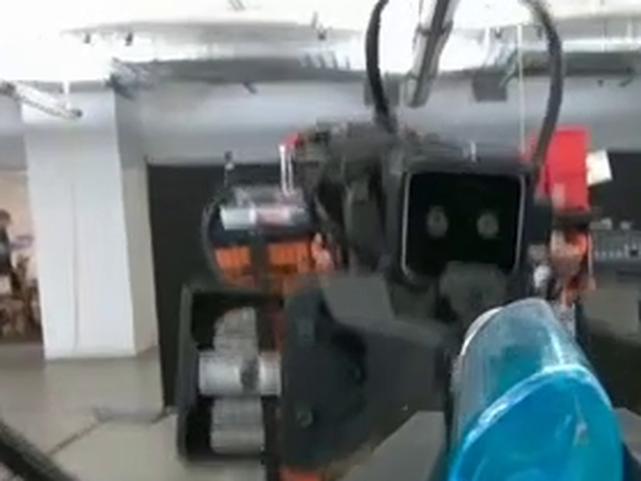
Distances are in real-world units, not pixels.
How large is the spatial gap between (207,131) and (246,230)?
2.715 m

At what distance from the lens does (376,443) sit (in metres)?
0.185

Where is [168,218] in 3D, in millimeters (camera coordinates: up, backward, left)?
(127, -5078, 958)

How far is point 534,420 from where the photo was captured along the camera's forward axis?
85 mm

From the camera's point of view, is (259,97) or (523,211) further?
(259,97)

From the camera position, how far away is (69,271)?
5.588 metres

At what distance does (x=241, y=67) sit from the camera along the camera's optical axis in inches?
211.53

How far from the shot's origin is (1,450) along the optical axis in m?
0.615

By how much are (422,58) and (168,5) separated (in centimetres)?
155.6

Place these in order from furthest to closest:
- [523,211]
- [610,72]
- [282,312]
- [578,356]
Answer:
[610,72]
[523,211]
[282,312]
[578,356]

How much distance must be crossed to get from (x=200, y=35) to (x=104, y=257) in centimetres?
168.1

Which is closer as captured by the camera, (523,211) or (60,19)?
(523,211)

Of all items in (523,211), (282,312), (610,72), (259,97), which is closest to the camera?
(282,312)

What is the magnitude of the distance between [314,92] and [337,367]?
205.71 inches

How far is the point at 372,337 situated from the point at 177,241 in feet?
16.211

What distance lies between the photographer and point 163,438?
4.307m

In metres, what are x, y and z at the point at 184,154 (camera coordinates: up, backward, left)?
(0.582, -5.473, 0.915)

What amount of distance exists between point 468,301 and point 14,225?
5930 mm

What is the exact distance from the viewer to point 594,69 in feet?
15.892

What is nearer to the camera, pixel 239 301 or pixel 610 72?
pixel 239 301

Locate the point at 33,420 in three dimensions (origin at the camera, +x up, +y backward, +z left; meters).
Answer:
(-1.036, -4.458, 1.611)

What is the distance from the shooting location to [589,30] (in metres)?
4.673

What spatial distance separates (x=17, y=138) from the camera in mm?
5676
